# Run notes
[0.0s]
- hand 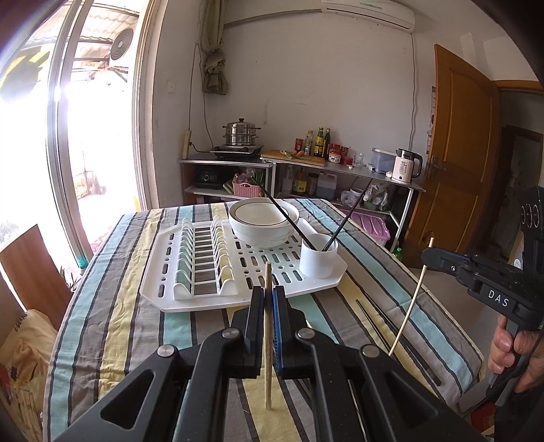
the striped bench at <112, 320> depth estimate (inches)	10.0
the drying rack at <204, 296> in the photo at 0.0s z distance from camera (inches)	12.7
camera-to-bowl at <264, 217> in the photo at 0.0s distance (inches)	19.1
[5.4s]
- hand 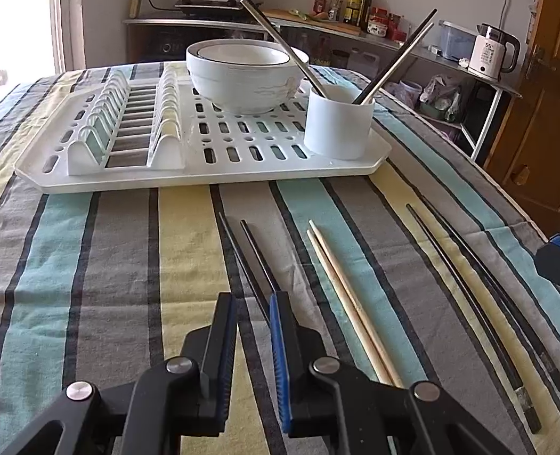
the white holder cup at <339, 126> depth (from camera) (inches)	11.9
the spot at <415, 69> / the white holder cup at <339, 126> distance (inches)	62.9
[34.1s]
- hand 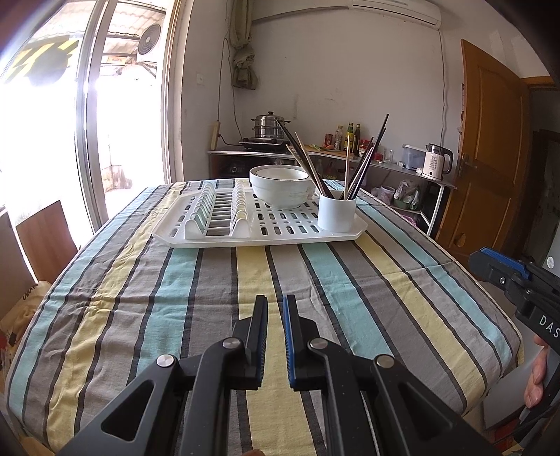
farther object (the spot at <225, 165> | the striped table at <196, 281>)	spot at <225, 165>
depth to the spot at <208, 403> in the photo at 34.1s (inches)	1.9
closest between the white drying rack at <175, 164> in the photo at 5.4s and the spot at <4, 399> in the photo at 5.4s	spot at <4, 399> in the photo at 5.4s
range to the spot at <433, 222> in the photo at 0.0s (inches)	52.4
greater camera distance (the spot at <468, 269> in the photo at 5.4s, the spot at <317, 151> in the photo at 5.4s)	spot at <317, 151> in the photo at 5.4s
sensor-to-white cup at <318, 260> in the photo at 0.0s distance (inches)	14.2
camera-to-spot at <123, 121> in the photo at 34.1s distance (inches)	57.3
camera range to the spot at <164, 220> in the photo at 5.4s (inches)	9.4
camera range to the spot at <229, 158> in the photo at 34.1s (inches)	64.9
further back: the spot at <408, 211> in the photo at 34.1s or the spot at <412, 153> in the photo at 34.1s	spot at <408, 211> in the photo at 34.1s
